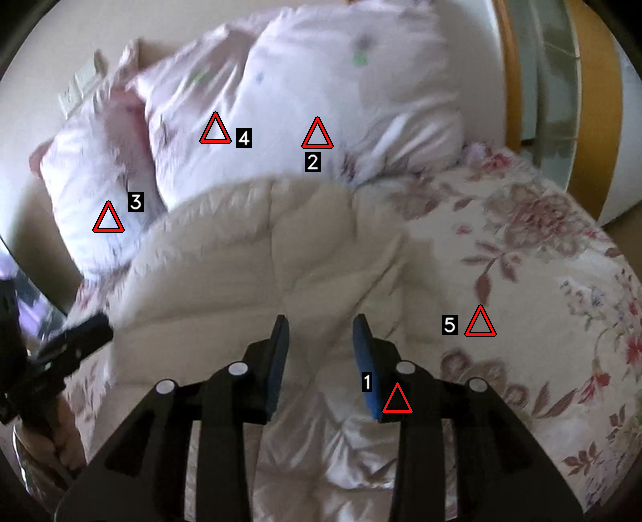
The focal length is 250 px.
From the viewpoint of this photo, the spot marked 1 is 6.9cm away.
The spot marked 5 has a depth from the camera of 18.7cm.
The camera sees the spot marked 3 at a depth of 36.2cm.
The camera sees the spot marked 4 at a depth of 30.3cm.
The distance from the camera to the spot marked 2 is 29.2cm.
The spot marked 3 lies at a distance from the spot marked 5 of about 61.9cm.
